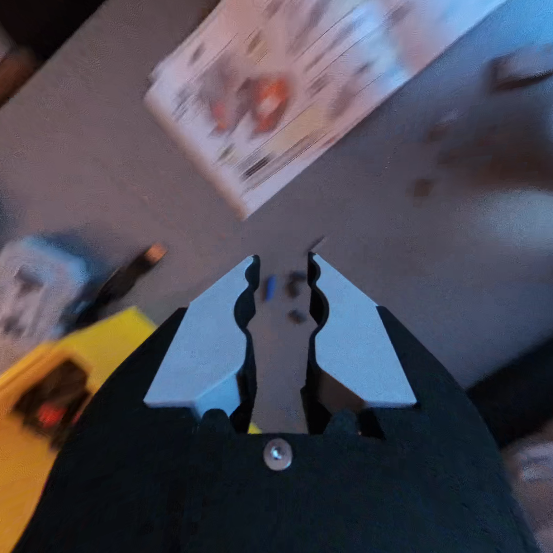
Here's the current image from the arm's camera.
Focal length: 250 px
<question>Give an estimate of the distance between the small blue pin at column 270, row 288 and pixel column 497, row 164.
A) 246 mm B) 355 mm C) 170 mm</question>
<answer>A</answer>
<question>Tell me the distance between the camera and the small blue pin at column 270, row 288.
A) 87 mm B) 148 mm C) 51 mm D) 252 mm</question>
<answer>D</answer>
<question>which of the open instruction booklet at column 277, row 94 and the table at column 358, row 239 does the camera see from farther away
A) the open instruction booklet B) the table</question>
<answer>B</answer>
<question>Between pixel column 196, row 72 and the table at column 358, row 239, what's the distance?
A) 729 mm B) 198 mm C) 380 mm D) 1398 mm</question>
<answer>B</answer>
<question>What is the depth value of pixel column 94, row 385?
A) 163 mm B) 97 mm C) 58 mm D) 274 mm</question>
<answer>A</answer>
